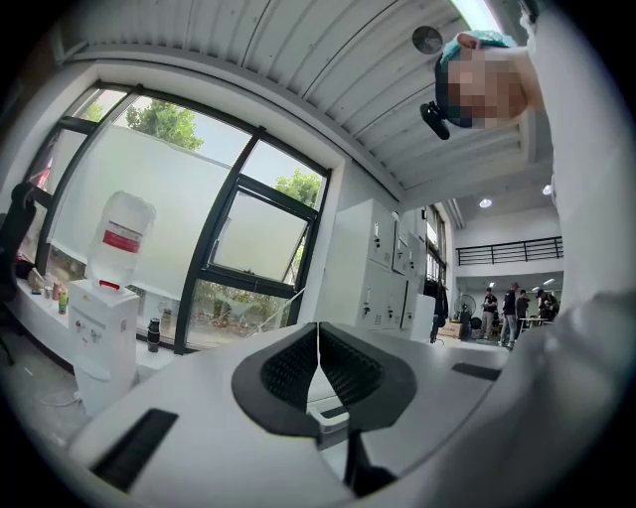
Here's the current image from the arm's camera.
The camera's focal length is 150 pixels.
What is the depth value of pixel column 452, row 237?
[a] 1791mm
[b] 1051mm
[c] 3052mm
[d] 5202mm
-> [d]
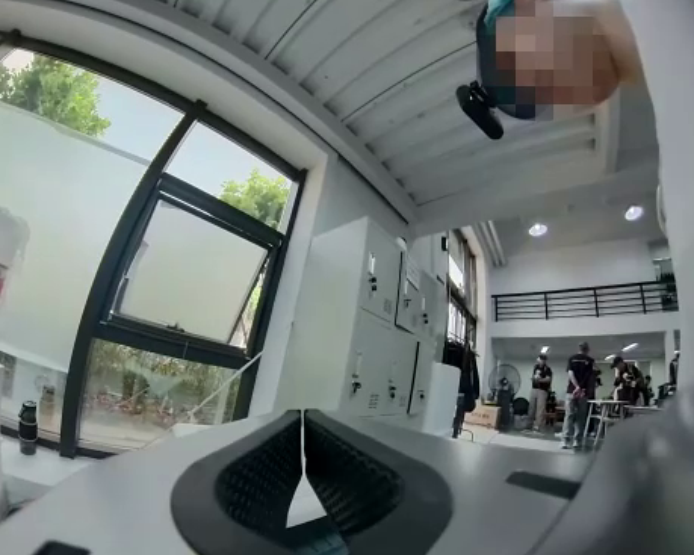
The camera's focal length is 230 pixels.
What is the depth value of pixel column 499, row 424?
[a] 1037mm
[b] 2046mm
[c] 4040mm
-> [c]
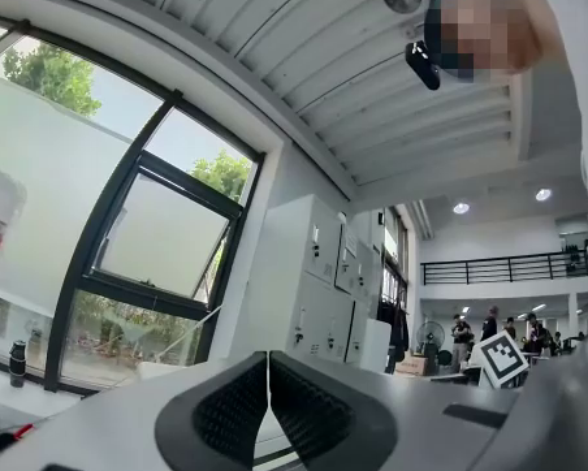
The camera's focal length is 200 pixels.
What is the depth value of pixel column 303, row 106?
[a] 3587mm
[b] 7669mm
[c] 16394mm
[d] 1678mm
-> [d]
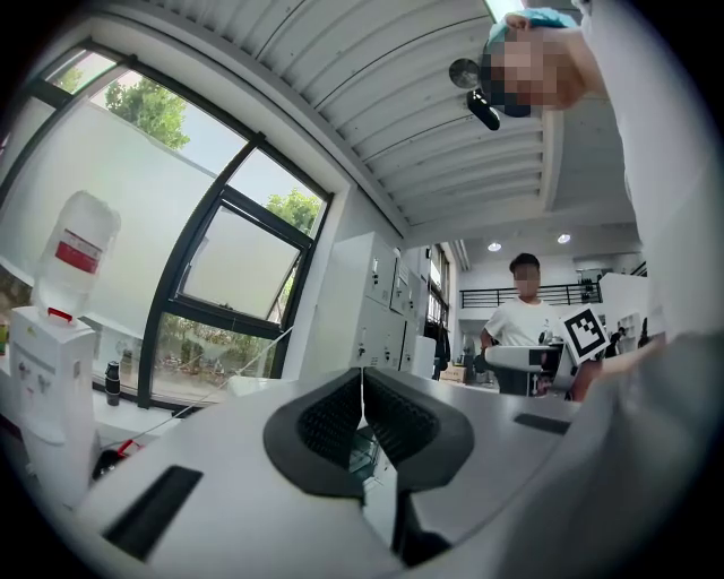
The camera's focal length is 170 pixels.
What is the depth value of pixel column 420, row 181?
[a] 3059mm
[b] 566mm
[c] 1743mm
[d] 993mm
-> [c]
